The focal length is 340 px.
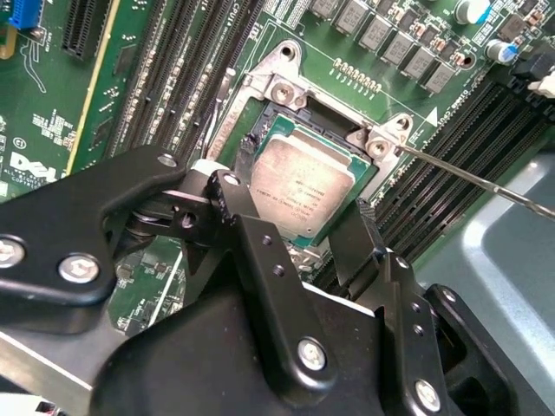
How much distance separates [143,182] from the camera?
0.090 meters

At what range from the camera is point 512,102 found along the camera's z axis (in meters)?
0.137

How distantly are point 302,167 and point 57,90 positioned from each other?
0.102 m

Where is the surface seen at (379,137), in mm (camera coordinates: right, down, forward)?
(42, -28, 141)

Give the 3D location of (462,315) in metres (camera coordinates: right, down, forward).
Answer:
(0.057, 0.033, 0.103)

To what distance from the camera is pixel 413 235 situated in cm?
17.4

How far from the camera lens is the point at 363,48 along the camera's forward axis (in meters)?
0.128

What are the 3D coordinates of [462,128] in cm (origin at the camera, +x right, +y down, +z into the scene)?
(7.8, -3.2, 14.2)

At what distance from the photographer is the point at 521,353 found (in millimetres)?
127

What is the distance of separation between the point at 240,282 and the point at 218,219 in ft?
0.092

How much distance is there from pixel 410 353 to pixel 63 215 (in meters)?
0.079

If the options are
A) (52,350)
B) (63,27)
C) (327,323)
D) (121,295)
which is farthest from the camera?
(121,295)

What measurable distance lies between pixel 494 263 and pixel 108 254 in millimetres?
160

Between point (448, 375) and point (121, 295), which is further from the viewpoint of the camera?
point (121, 295)

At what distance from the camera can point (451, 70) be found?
0.126 m

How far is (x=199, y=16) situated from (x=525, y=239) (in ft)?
0.528

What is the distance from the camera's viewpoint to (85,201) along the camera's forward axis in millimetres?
75

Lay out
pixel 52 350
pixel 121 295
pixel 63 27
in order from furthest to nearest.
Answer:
1. pixel 121 295
2. pixel 63 27
3. pixel 52 350

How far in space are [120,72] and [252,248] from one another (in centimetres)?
8.2

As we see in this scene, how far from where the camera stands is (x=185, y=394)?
0.173 ft

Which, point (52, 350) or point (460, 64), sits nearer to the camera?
point (52, 350)

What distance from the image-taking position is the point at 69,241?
2.51 inches

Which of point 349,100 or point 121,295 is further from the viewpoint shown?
point 121,295
